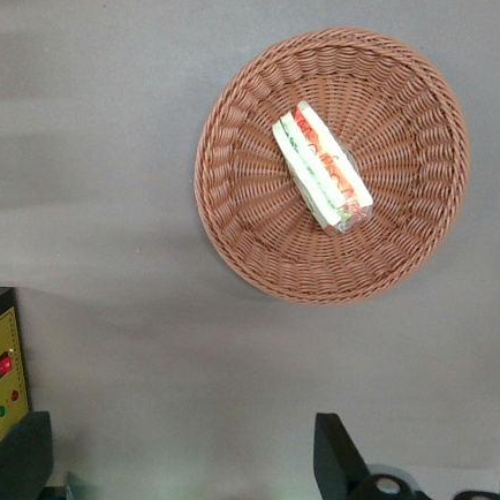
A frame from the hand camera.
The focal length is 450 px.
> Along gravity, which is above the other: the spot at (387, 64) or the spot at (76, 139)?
spot at (387, 64)
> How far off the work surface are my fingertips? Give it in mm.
414
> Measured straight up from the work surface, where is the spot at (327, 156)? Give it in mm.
88
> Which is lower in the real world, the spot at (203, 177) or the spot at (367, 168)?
spot at (367, 168)
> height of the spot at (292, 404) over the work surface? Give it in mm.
0
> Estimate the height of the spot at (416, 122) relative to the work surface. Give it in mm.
20
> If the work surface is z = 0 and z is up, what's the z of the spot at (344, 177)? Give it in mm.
107
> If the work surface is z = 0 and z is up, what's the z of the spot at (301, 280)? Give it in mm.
34
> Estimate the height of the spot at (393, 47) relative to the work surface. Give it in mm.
55
